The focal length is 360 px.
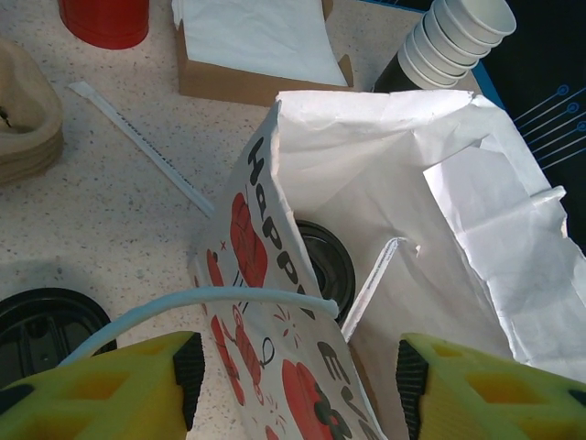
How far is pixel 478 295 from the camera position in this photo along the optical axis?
0.660 feet

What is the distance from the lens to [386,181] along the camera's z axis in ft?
0.77

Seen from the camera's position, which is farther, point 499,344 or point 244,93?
point 244,93

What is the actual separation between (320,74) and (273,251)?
372mm

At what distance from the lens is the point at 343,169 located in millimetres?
236

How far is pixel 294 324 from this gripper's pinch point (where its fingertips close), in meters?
0.05

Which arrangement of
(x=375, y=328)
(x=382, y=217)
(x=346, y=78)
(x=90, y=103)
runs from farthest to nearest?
(x=346, y=78), (x=90, y=103), (x=375, y=328), (x=382, y=217)

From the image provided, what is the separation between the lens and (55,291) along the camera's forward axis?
0.812ft

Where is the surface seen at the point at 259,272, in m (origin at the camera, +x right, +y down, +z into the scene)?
(-0.015, 0.023, 0.156)

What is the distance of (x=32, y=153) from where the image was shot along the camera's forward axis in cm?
25.2

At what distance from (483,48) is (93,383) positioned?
46.1cm

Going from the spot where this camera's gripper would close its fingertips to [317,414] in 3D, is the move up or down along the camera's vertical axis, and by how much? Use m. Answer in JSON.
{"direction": "down", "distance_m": 0.051}

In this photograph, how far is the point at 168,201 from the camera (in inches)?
14.25

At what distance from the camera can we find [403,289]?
0.26 metres

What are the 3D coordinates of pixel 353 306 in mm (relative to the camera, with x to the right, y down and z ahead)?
(45, 64, 263)

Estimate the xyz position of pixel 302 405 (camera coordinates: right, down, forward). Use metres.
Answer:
(0.005, 0.087, 0.166)

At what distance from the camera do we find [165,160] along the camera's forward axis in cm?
37.4

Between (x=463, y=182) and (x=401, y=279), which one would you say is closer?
(x=463, y=182)

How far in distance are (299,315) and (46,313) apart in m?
0.21

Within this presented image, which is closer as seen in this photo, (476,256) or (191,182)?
(476,256)

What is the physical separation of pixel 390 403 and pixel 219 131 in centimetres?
33.2

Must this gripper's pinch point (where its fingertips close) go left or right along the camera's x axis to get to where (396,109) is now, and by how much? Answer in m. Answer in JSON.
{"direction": "right", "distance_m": 0.045}

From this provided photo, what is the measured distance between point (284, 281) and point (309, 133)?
0.208 feet

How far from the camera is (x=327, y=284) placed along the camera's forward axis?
0.839 feet

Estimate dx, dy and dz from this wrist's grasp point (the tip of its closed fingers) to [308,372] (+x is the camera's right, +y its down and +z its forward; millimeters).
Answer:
(5, 29, 55)

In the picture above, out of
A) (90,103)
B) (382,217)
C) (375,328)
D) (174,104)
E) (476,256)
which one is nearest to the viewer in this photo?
(476,256)

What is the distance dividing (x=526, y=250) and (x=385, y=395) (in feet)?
0.66
